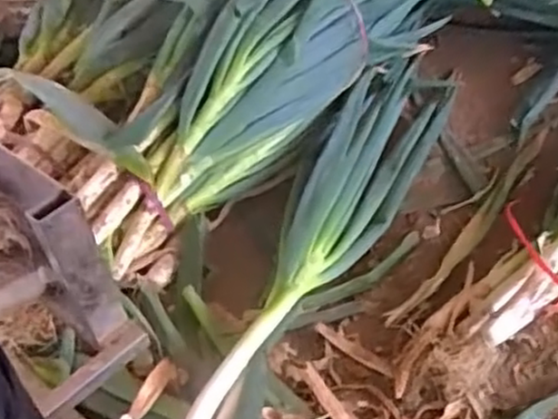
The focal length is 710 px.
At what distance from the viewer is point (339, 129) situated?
3.753 ft

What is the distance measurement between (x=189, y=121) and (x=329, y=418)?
0.45 meters

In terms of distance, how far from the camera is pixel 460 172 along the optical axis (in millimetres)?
1116

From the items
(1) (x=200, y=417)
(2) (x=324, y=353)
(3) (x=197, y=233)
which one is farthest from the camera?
(3) (x=197, y=233)

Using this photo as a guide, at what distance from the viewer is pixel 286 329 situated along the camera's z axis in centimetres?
91.2

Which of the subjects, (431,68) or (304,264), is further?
(431,68)

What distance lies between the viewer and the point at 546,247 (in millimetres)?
916

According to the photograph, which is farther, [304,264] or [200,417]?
[304,264]

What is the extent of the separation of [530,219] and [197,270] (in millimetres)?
490

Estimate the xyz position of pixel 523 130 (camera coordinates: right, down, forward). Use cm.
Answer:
(40.5, -13.1, 115.8)

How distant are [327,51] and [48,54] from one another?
0.49m

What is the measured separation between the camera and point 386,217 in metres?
1.05

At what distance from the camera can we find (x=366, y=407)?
2.765ft

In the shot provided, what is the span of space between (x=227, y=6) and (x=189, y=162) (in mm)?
234

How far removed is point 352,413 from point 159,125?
1.569 feet

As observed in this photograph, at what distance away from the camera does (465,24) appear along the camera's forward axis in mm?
1333

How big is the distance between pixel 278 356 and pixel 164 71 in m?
0.45

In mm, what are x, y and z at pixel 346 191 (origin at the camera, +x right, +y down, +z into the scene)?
(100, -25, 1049)

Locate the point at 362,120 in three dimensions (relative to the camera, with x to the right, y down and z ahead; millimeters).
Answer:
(137, -144, 1163)

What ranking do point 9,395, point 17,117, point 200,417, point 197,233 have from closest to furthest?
point 9,395 → point 200,417 → point 197,233 → point 17,117

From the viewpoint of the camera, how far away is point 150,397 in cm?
81.8

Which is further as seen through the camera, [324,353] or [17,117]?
[17,117]

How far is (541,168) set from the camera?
1095 mm
